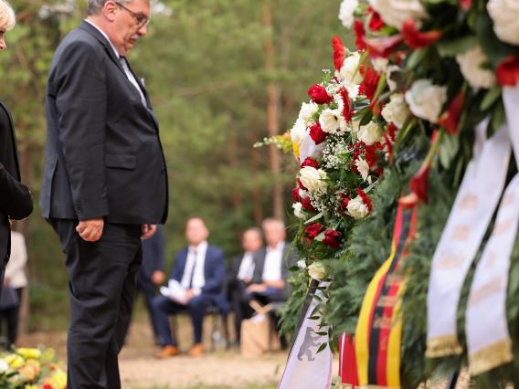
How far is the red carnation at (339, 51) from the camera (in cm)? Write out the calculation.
Endpoints: (336, 35), (339, 70)
Real size ≈ 14.3 cm
Size in pixels = √((339 - 336)² + (70 - 35)²) = 35 px
Focal length ≈ 1990 px
Distance from the camera = focal length × real size / size in pixels = 1990 × 14.3 / 35 = 813.1 cm
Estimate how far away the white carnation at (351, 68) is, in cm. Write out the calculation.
Endpoints: (355, 52), (355, 84)
Real size ≈ 12.3 cm
Size in pixels = 84 - 52 = 32 px
Distance from the camera = focal length × real size / size in pixels = 1990 × 12.3 / 32 = 764.9 cm
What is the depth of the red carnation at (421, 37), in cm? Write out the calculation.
Endpoints: (402, 24), (439, 39)
Real size ≈ 10.4 cm
Size in pixels = √((439 - 402)² + (39 - 24)²) = 40 px
Distance from the camera = focal length × real size / size in pixels = 1990 × 10.4 / 40 = 517.4 cm
